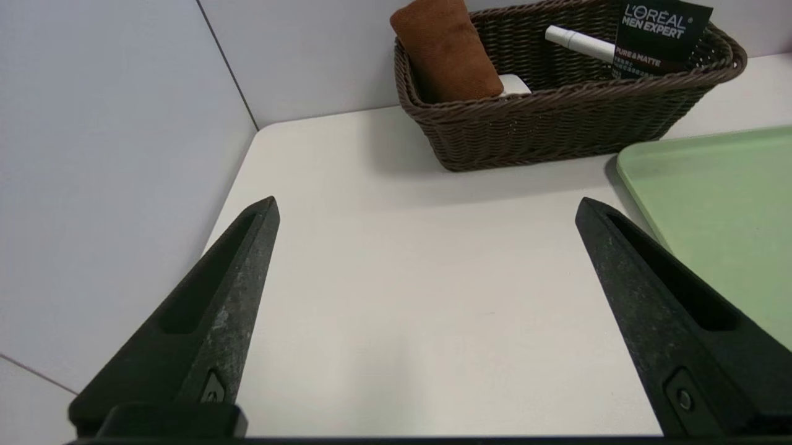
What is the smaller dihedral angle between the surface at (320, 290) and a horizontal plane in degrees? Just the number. 0
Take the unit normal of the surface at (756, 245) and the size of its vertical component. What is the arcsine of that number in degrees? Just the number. 90
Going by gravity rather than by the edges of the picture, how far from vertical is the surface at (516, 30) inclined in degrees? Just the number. 10
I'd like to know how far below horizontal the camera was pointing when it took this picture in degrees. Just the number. 46
